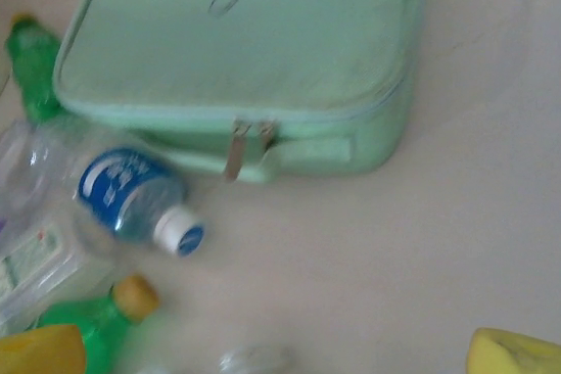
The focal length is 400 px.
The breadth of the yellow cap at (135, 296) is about 24 mm.
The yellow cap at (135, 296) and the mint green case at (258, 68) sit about 166 mm from each other.
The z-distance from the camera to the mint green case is 246 mm.
